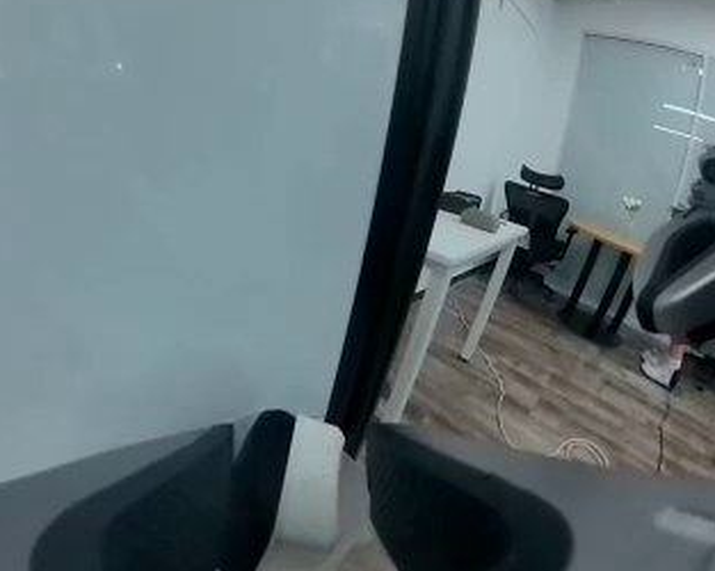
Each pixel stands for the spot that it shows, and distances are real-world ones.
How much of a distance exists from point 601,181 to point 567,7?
5.347ft

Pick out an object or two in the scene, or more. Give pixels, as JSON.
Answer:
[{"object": "eraser", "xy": [288, 510]}]

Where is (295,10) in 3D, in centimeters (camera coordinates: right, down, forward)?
(-1.5, -8.0, 8.1)

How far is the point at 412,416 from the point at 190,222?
149.2 centimetres

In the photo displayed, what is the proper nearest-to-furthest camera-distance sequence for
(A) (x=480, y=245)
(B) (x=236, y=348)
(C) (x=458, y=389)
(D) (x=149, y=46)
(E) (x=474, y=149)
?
(D) (x=149, y=46)
(B) (x=236, y=348)
(A) (x=480, y=245)
(C) (x=458, y=389)
(E) (x=474, y=149)

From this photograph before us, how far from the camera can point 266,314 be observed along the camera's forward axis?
5.05 inches

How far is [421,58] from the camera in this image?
0.13 meters

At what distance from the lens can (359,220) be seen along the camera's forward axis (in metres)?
0.15

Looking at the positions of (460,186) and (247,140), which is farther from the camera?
(460,186)

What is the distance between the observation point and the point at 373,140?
0.435 ft

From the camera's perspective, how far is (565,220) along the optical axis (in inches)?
111.16

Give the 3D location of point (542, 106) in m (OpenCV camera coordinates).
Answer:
(1.685, -1.528, 2.730)

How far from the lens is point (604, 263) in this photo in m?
2.67

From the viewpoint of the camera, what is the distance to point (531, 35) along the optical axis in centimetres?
218.1

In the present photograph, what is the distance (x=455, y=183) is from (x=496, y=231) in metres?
0.78

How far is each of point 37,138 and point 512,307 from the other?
2913 mm

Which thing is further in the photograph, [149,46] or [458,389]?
[458,389]

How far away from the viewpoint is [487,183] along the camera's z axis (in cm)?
245.6
